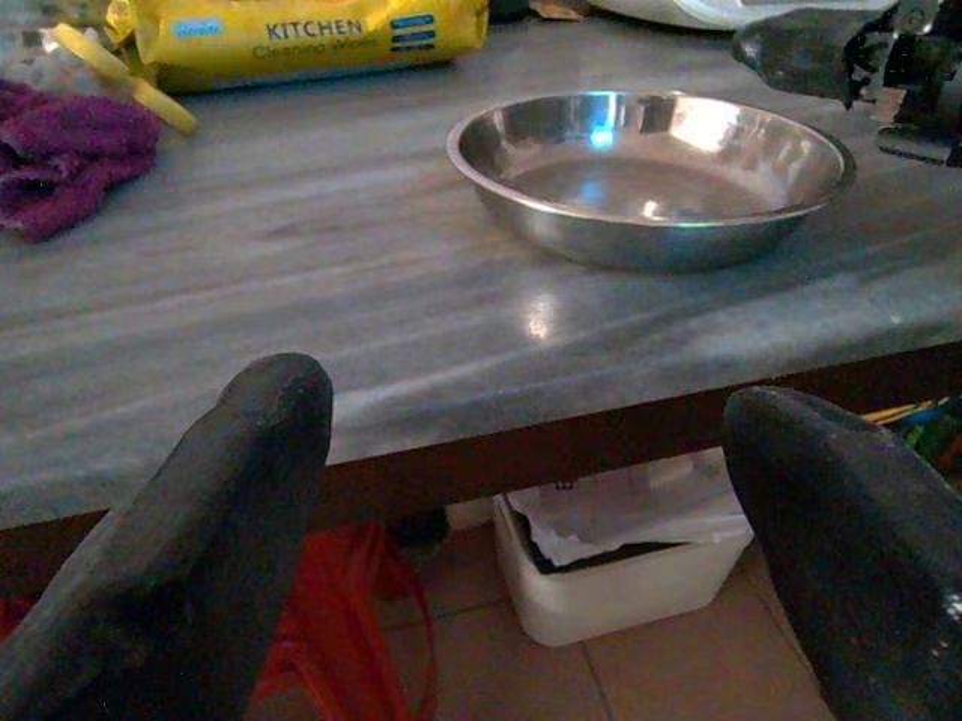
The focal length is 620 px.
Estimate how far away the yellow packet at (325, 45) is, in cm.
41.3
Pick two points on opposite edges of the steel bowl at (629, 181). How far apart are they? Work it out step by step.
Physical span ≈ 13.3 cm
Edge pixels: (463, 174), (839, 190)
Span in the image = sqrt((839 - 463)^2 + (190 - 174)^2) = 376 px
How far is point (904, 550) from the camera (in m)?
0.062
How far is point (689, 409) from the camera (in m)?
0.200
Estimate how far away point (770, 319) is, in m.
0.203
